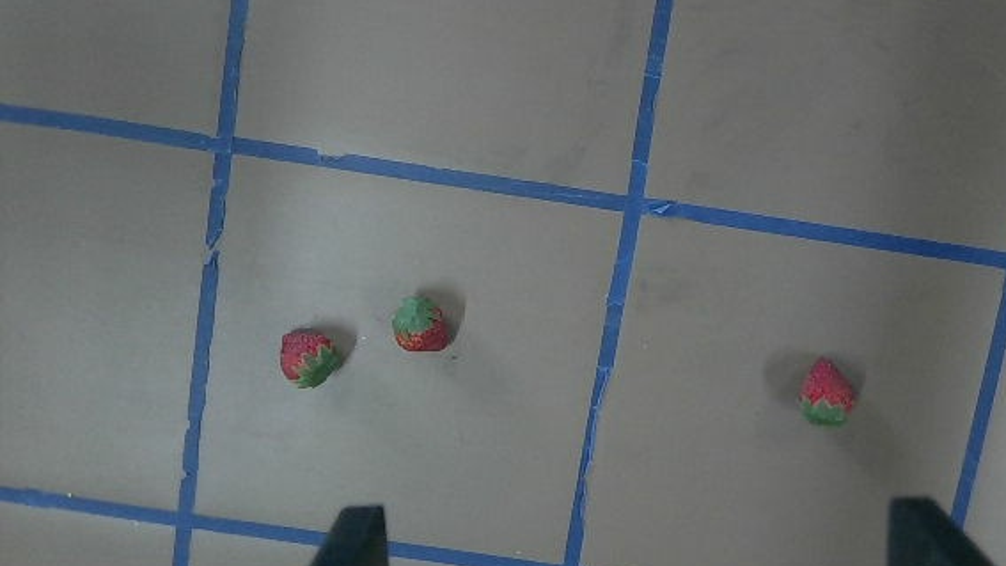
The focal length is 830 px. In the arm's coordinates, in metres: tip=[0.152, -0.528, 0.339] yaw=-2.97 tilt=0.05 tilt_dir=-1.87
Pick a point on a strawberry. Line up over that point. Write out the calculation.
Strawberry: pixel (419, 327)
Where the gripper would land: (584, 285)
Error right in the image ≈ -0.094 m
Error up in the image ≈ -0.018 m
Image right, in the arm's axes = (cos(yaw), sin(yaw)) = (cos(-2.97), sin(-2.97)) = (-0.985, -0.171)
Image up, in the arm's axes = (-sin(yaw), cos(yaw)) = (0.171, -0.985)
Move = error right × image right + error up × image up = -0.094 × (-0.985, -0.171) + (-0.018) × (0.171, -0.985) = (0.090, 0.034) m
New position = tip + move = (0.152, -0.528) + (0.090, 0.034) = (0.242, -0.494) m
Distance to move = √(0.090² + 0.034²) = 0.096 m
Lined up already (within 0.02 m)? 0.096 ≥ 0.02, so no
